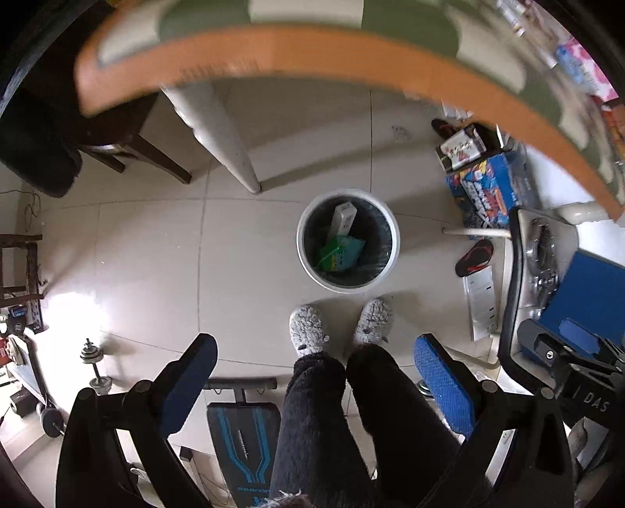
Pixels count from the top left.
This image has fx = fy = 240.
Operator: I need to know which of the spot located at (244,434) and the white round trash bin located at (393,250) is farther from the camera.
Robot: spot located at (244,434)
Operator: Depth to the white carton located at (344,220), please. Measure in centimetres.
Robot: 59.3
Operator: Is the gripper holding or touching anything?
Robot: No, the gripper's jaws are open with nothing held between them.
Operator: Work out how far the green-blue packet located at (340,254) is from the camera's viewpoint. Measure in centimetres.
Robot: 64.0
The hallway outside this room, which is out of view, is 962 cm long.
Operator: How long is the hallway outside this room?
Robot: 962 cm
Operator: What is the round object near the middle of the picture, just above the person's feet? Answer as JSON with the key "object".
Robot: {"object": "trash bin"}
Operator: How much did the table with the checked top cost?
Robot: Can't tell from the photo.
